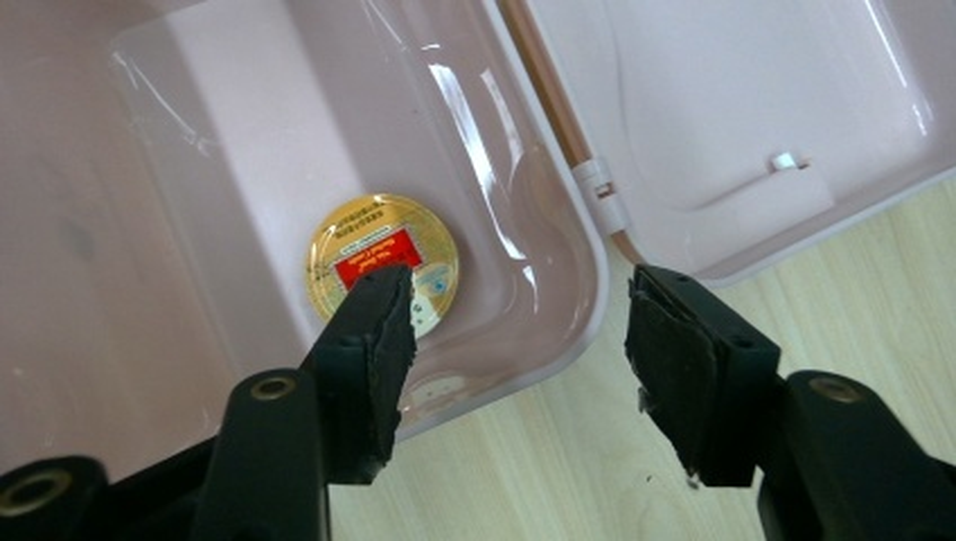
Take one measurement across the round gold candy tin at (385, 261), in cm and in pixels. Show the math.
Real size ~ 6.8 cm
Opposite edges: (309, 247), (457, 276)
Size in the image = sqrt((457 - 309)**2 + (276 - 247)**2) = 151 px
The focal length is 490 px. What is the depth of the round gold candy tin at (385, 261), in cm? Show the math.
Distance from the camera = focal length * real size / size in the image = 490 * 6.8 / 151 = 22.1 cm
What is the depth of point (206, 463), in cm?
6.3
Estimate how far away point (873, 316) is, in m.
0.267
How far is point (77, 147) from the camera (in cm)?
23.8
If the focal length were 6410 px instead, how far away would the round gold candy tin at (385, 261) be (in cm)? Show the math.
Distance from the camera = focal length * real size / size in the image = 6410 * 6.8 / 151 = 288.7 cm
